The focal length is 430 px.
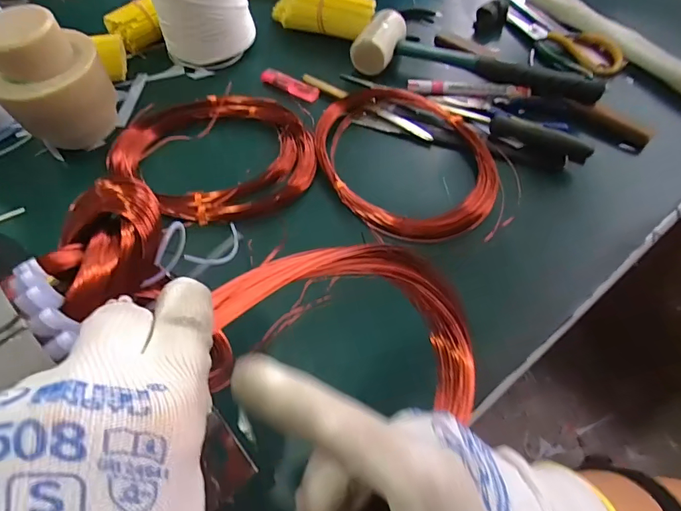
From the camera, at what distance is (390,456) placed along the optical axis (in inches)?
5.64

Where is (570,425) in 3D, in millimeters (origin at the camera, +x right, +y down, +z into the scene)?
(557, 412, 1045)

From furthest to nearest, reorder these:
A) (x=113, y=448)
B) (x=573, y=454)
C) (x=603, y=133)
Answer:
(x=573, y=454), (x=603, y=133), (x=113, y=448)

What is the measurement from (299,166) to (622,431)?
102.4cm

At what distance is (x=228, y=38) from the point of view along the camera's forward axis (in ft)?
1.870

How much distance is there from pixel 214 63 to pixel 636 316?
1.090 m

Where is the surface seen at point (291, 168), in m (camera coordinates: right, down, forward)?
(-0.052, -0.094, 0.465)

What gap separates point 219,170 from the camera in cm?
48.7

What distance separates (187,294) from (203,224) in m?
0.279

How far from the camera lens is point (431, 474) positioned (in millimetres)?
146

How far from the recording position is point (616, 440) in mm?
1017

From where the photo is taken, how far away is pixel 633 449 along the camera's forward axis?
39.63 inches

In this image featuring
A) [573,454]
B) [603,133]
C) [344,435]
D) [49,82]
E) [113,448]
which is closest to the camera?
[113,448]

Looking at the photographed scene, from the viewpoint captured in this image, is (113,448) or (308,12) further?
(308,12)

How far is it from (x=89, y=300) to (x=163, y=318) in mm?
102

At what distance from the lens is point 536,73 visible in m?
0.485

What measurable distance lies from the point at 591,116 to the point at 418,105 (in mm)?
193

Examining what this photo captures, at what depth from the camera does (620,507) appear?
0.230m

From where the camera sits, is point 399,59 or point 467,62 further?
point 399,59

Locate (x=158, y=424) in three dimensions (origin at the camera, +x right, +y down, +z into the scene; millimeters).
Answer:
(-47, 44, 113)

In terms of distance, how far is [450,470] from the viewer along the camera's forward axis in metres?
0.148

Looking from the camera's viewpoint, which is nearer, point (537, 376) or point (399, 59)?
point (399, 59)

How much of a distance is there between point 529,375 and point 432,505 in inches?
42.07
